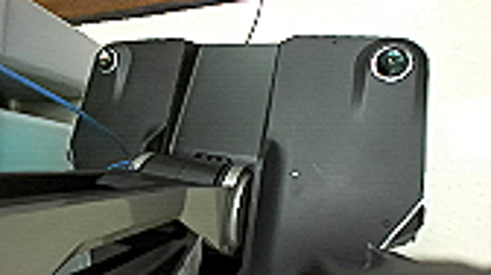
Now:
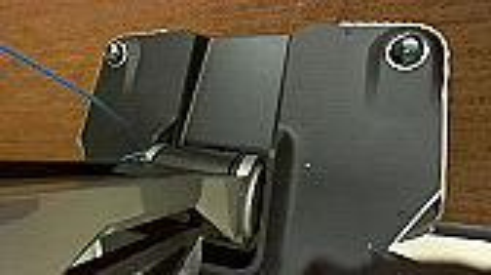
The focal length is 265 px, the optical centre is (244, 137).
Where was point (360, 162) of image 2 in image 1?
[346, 171]
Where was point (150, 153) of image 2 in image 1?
[138, 162]
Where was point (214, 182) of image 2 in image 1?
[198, 194]
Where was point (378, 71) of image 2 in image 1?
[364, 82]
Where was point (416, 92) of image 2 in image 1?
[400, 103]
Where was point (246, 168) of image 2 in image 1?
[232, 179]
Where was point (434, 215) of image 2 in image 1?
[418, 223]
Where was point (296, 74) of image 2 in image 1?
[284, 84]
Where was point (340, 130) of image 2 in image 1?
[327, 139]
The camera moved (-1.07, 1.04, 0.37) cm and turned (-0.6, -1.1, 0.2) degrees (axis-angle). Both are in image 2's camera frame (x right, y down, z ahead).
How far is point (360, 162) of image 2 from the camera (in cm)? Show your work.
Same point in image 1: (346, 171)
Lens distortion: small
Corrected for the turn = (346, 171) rotated by (0.6, 1.1, -0.2) degrees = (352, 168)
Disparity in x = 352 − 360 = -8 px, too small to triangulate
Depth ≈ 38.5 cm
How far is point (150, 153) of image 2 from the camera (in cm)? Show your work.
Same point in image 1: (138, 162)
Lens distortion: small
Corrected for the turn = (138, 162) rotated by (0.6, 1.1, -0.2) degrees = (144, 159)
Disparity in x = 144 − 150 = -6 px, too small to triangulate
Depth ≈ 38.3 cm
